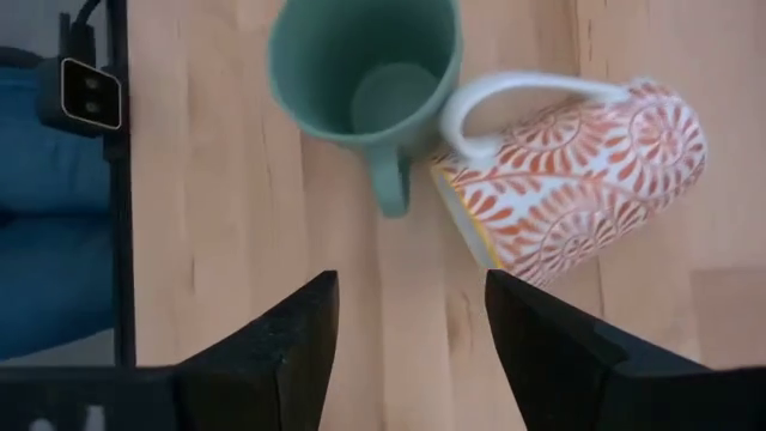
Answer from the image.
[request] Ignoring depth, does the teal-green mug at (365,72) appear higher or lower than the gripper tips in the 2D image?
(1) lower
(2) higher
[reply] 2
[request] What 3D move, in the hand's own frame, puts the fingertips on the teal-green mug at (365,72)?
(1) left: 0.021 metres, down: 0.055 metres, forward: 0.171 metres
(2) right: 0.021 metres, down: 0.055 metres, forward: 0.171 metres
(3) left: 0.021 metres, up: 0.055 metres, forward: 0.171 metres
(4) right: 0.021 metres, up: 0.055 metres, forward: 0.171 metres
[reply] 3
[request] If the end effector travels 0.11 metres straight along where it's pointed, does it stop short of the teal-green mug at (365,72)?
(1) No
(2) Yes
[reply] 2
